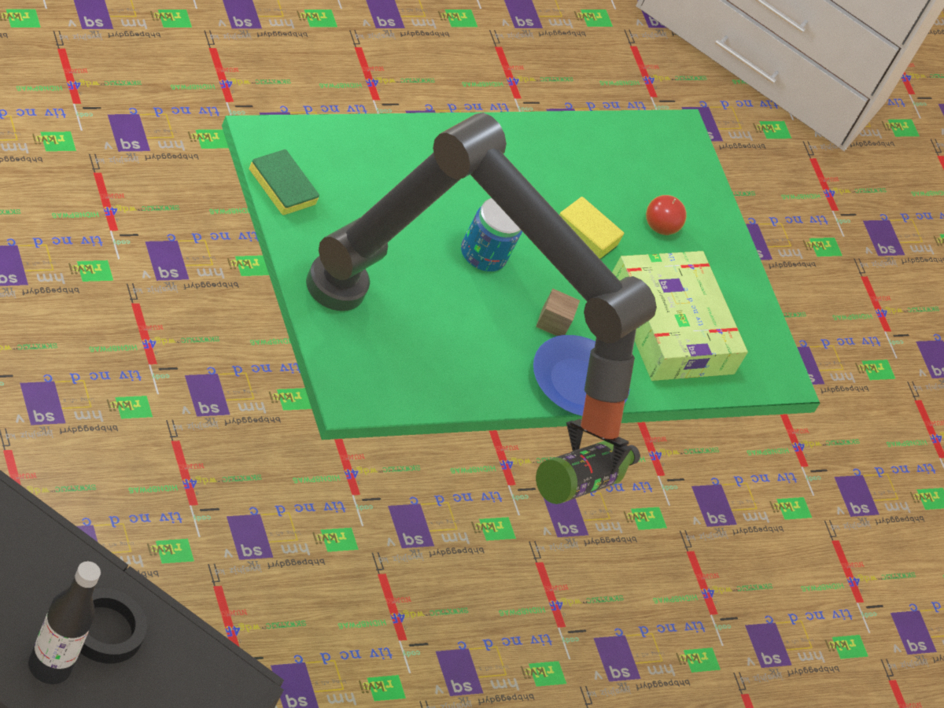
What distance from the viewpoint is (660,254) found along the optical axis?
18.629 feet

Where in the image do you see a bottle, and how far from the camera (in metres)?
[581,472], 5.163 metres

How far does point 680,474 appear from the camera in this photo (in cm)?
664.1

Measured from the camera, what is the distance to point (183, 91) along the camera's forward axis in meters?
6.843

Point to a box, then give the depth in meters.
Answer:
[684, 318], 5.607 meters

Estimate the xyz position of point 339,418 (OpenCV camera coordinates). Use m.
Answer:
(-0.205, 0.099, 5.329)

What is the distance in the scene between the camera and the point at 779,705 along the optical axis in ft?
20.909

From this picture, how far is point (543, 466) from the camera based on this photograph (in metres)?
5.170

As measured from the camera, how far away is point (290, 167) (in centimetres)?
558.5

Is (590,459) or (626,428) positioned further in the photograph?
(626,428)

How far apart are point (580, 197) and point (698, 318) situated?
12.82 inches

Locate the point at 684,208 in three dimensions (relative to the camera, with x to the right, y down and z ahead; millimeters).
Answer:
(354, -242, 5769)

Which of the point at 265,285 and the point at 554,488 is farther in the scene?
the point at 265,285

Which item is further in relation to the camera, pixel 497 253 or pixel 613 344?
pixel 497 253

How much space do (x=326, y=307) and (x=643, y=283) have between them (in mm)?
577

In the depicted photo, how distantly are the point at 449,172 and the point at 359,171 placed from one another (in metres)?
0.569

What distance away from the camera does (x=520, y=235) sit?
5572 millimetres

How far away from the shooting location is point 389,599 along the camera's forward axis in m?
6.236

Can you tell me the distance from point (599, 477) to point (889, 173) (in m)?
2.337
